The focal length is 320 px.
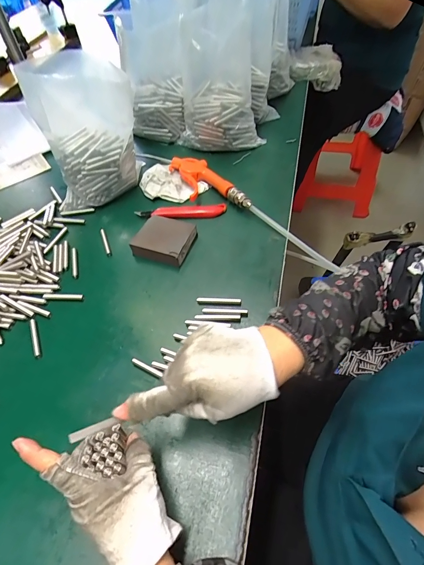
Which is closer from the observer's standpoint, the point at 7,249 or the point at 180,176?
the point at 7,249

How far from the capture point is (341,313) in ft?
0.986

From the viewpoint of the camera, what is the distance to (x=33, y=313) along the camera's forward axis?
437mm

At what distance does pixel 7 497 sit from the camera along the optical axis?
312 millimetres

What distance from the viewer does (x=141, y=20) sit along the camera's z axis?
0.602 metres

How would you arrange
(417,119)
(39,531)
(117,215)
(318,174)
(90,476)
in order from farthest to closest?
(417,119) → (318,174) → (117,215) → (39,531) → (90,476)

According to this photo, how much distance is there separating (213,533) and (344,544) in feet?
0.359

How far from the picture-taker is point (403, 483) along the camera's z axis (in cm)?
19.5

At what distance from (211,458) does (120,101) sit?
485mm

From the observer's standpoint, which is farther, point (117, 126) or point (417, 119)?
point (417, 119)

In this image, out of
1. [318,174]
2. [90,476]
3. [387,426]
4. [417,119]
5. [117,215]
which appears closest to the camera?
[387,426]

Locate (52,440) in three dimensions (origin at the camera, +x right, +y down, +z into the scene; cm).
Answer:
(-17.1, 17.0, 34.3)

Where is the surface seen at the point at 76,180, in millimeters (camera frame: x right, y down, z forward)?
(-226, -169, 532)

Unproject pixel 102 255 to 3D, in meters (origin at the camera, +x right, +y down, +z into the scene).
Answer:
(-0.171, -0.042, 0.500)

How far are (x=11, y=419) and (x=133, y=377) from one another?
0.141 m

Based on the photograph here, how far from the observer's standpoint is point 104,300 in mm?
449

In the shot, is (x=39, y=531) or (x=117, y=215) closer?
(x=39, y=531)

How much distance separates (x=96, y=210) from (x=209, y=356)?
1.377 ft

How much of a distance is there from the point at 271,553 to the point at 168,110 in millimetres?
712

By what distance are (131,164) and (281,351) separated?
18.02 inches

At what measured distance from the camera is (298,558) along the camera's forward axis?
1.171 feet

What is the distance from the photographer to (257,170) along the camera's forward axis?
0.627 m

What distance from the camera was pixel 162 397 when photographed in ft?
0.844
